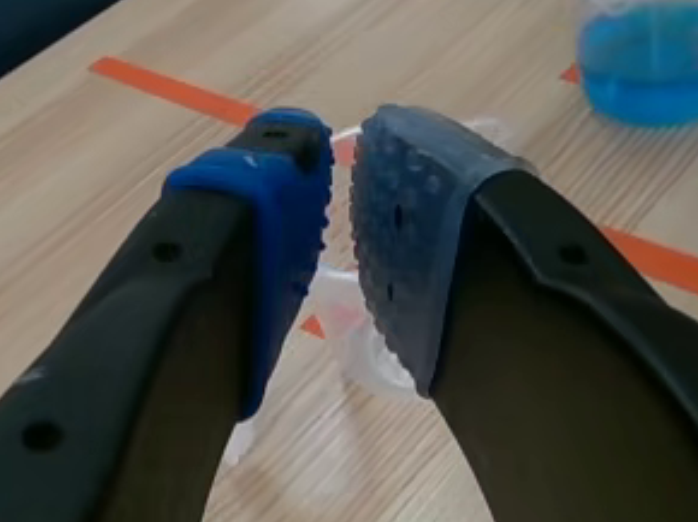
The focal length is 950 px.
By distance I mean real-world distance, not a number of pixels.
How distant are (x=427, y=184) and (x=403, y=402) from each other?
26.4 centimetres

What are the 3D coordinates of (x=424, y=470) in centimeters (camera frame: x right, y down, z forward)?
(2.7, 7.8, 37.0)

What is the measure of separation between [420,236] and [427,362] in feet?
0.066

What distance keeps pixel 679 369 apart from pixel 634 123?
413 millimetres

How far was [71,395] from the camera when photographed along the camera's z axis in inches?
3.49

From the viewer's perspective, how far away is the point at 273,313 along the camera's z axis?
137mm

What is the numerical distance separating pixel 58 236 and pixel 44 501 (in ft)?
1.552

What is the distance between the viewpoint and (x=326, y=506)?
36.7 cm

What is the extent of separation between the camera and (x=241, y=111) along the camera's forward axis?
582mm

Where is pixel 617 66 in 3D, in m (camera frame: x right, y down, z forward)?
(0.127, -0.094, 0.460)

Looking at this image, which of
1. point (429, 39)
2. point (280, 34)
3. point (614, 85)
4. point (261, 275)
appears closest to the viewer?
point (261, 275)

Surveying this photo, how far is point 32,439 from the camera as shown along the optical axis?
85mm

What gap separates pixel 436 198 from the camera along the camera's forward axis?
13.8 centimetres

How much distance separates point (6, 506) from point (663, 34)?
1.365 ft

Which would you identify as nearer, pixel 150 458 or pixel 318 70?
pixel 150 458

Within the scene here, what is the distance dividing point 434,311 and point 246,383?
30 mm

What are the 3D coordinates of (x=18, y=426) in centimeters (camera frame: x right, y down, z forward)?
(-3.0, 1.5, 8.4)

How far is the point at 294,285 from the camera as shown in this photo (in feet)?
0.474

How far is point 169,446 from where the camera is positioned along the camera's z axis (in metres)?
0.097

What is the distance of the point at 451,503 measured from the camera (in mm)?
358

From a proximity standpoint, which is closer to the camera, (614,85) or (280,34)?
(614,85)

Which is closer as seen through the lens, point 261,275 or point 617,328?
point 617,328

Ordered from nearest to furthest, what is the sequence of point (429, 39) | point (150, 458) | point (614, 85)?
1. point (150, 458)
2. point (614, 85)
3. point (429, 39)
